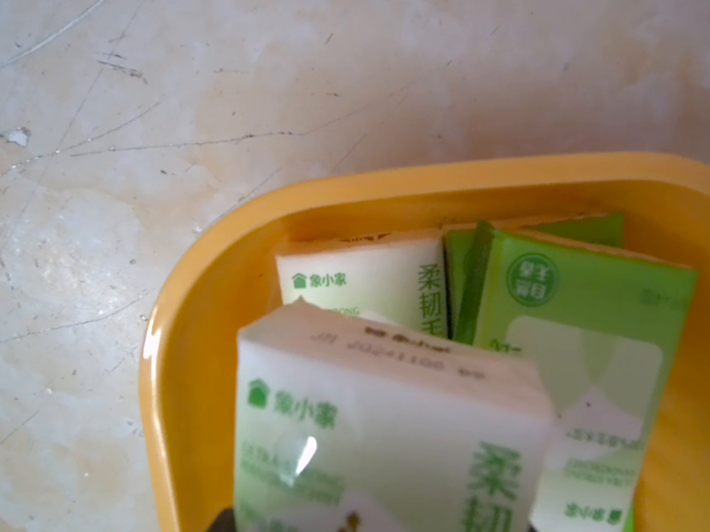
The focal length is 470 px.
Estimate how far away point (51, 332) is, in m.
0.178
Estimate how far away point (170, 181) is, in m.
0.167
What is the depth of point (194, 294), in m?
0.110
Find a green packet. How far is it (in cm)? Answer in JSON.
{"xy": [364, 457], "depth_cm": 7.2}
